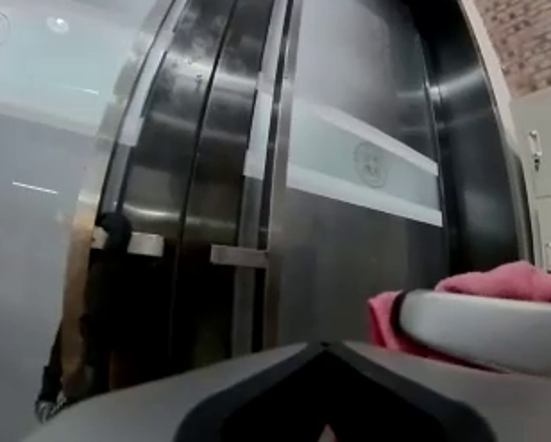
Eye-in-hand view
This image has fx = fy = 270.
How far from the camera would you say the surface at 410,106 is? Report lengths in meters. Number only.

0.838

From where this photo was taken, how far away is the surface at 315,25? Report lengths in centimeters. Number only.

66.1

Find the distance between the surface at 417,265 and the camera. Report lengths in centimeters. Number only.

72.1

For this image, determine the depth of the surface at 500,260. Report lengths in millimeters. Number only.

693

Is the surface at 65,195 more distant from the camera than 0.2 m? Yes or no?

Yes.

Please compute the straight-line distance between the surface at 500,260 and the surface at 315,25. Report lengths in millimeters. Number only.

933

